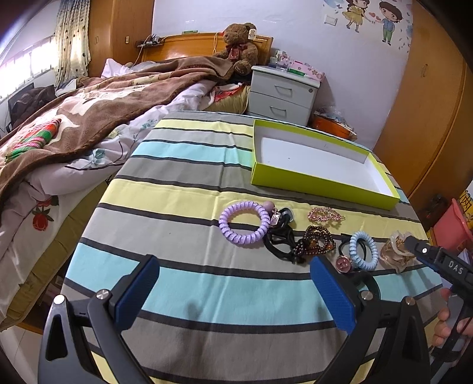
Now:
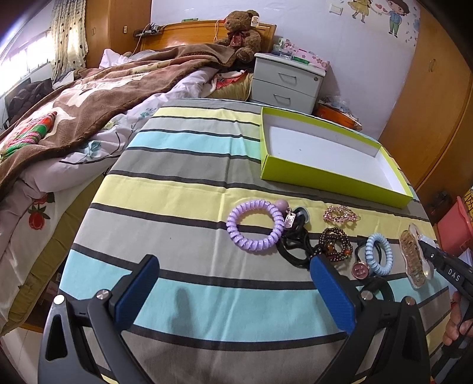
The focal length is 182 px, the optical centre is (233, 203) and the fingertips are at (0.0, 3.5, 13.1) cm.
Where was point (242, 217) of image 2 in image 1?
[233, 216]
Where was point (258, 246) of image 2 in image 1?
[246, 240]
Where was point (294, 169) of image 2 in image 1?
[281, 175]
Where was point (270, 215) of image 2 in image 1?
[258, 214]
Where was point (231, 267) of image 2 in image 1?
[222, 258]
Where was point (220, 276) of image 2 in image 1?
[212, 265]
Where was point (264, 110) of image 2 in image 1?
[256, 122]
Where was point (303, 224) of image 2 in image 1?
[287, 222]
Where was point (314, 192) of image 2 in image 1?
[300, 195]
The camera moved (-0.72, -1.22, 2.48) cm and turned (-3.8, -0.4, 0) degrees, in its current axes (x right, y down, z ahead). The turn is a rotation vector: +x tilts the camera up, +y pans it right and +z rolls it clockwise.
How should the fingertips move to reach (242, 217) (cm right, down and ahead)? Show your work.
Match in image 1: (233, 216)
Lens distortion: small
Without the rotation = (233, 216) rotated by (3.8, 0.4, 0) degrees = (234, 204)
Disparity in y = 204 - 217 = -13 px
Pixels from centre = 204 - 203 = 1 px
Depth = (focal length * move down - pixels from centre * move ahead) / disparity = (182 * (-1.22) - 1 * 2.48) / (-13) = (-222.04 - 2.48) / (-13) = -224.52 / (-13) = 17.3 cm
Right of the camera = (x - centre x) * depth / focal length = (242 - 233) * 17.3 / 182 = 0.9 cm
Down from the camera = (y - centre y) * depth / focal length = (217 - 203) * 17.3 / 182 = 1.3 cm
Offset = (right, down, depth) - fingertips = (0.9, 1.3, 17.3) - (0.0, 3.5, 13.1) = (0.9, -2.2, 4.2) cm
Between the fingers? no
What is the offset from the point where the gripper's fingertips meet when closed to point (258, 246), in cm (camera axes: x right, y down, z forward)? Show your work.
Match in image 1: (246, 240)
Lens distortion: small
Without the rotation = (246, 240) rotated by (3.8, 0.4, 0) degrees = (247, 228)
Disparity in y = 228 - 246 = -18 px
Pixels from centre = 228 - 203 = 25 px
Depth = (focal length * move down - pixels from centre * move ahead) / disparity = (182 * (-1.22) - 25 * 2.48) / (-18) = (-222.04 - 62) / (-18) = -284.04 / (-18) = 15.8 cm
Right of the camera = (x - centre x) * depth / focal length = (258 - 233) * 15.8 / 182 = 2.2 cm
Down from the camera = (y - centre y) * depth / focal length = (246 - 203) * 15.8 / 182 = 3.7 cm
Offset = (right, down, depth) - fingertips = (2.2, 3.7, 15.8) - (0.0, 3.5, 13.1) = (2.2, 0.2, 2.7) cm
Between the fingers? no
